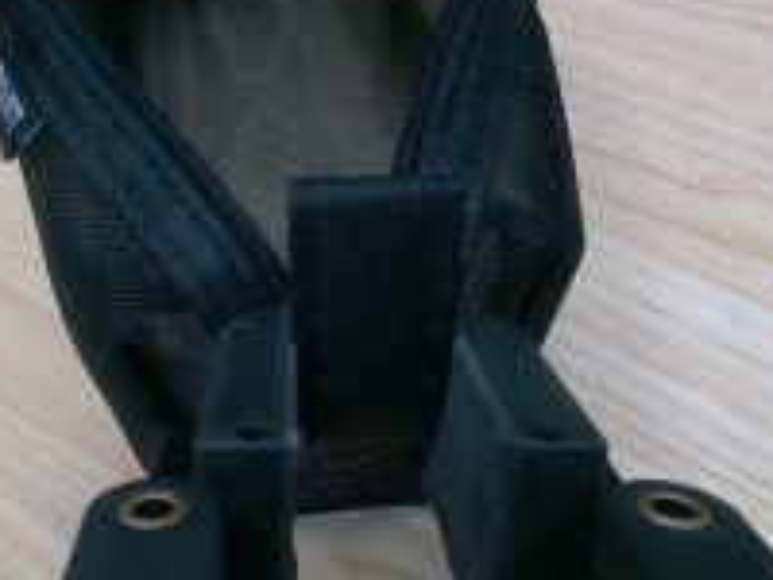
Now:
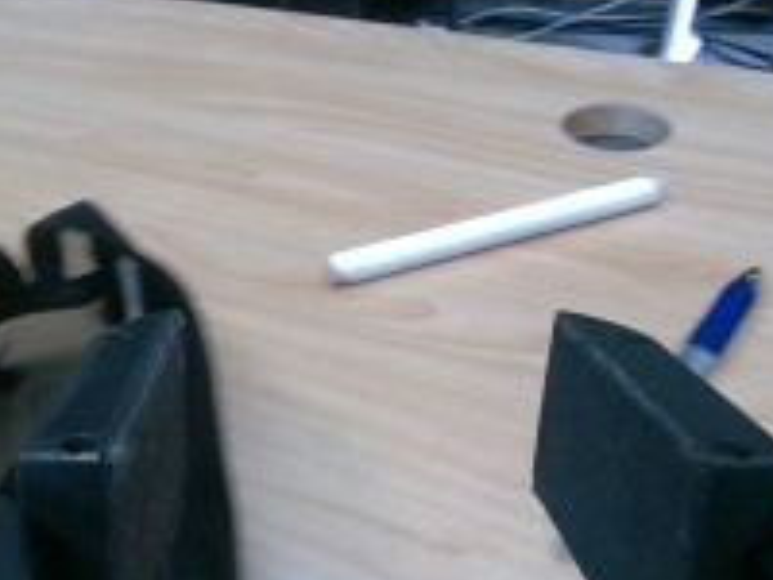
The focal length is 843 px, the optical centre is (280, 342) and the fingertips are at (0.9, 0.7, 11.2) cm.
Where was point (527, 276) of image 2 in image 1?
out of view
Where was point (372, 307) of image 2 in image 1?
out of view
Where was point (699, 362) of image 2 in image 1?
out of view
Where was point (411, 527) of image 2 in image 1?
[662, 167]
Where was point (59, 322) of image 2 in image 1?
out of view
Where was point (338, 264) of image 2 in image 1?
out of view
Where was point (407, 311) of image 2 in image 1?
out of view
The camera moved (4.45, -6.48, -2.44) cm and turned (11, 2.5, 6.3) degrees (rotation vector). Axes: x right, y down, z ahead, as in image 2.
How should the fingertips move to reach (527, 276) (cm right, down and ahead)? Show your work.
Match in image 1: out of view, so can't triangulate
Estimated depth ≈ 32.2 cm
Right of the camera = (x − centre x) × depth / focal length = (527 − 280) × 32.2 / 843 = 9.4 cm
Down from the camera = (y − centre y) × depth / focal length = (276 − 342) × 32.2 / 843 = -2.5 cm
From the fingertips = (right, down, depth) − fingertips = (9.4, -2.5, 32.2) − (0.9, 0.7, 11.2) = (8.5, -3.2, 21.0) cm
If I closed now, would that point be between the fingertips? no
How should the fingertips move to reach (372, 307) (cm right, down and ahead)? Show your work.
Match in image 1: out of view, so can't triangulate
Estimated depth ≈ 31.7 cm
Right of the camera = (x − centre x) × depth / focal length = (372 − 280) × 31.7 / 843 = 3.5 cm
Down from the camera = (y − centre y) × depth / focal length = (307 − 342) × 31.7 / 843 = -1.3 cm
From the fingertips = (right, down, depth) − fingertips = (3.5, -1.3, 31.7) − (0.9, 0.7, 11.2) = (2.6, -2.0, 20.5) cm
If I closed now, would that point be between the fingertips? no
